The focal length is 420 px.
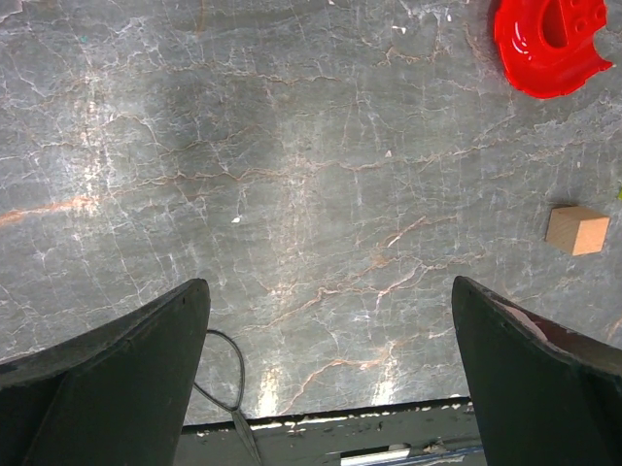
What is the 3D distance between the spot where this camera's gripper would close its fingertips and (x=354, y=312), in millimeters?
171

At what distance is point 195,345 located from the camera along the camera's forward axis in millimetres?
134

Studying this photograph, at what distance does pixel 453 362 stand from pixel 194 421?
218 millimetres

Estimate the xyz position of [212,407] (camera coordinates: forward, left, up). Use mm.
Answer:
(309, 71, -127)

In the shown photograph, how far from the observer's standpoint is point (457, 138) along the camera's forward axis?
0.930 feet

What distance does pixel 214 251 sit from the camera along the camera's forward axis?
0.266 m

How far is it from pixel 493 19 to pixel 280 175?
0.550 ft

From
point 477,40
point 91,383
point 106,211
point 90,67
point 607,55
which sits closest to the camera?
point 91,383

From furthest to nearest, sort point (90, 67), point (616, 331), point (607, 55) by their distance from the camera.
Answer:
point (616, 331) > point (607, 55) > point (90, 67)

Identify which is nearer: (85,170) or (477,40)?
(85,170)

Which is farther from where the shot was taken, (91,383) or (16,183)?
(16,183)

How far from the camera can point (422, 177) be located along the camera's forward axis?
0.287 meters

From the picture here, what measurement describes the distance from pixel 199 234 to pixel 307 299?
8.9cm

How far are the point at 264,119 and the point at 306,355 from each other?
6.85 inches

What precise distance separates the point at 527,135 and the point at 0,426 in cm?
32.7

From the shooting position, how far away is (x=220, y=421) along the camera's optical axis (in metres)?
0.316

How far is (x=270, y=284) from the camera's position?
285 mm

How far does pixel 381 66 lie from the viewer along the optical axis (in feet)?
0.827

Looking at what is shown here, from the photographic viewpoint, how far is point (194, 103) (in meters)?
0.233

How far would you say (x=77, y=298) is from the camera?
254 mm

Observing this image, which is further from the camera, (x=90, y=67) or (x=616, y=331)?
(x=616, y=331)

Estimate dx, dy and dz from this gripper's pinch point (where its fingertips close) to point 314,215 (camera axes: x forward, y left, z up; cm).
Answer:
(12.7, 0.4, 3.1)

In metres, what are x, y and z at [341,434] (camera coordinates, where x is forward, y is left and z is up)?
(0.356, -0.026, -0.172)

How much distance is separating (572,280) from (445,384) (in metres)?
0.150

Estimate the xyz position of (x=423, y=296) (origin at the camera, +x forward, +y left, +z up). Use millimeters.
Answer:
(326, -89, -50)

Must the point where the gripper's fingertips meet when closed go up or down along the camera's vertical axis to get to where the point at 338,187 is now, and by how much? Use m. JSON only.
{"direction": "up", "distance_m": 0.048}

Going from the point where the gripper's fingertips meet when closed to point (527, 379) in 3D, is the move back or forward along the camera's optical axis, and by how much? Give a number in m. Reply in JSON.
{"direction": "back", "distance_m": 0.061}
